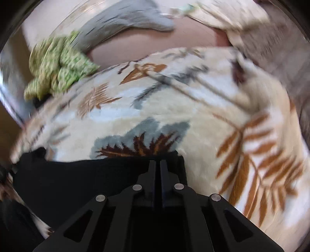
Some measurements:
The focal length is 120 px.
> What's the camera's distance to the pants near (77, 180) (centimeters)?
About 13.0 centimeters.
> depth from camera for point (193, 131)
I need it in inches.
About 5.9 inches.
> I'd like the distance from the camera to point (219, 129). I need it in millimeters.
About 141 millimeters.
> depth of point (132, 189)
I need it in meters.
About 0.075 meters.
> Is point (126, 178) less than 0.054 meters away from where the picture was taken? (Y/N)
N.
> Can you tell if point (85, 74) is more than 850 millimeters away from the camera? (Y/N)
N.
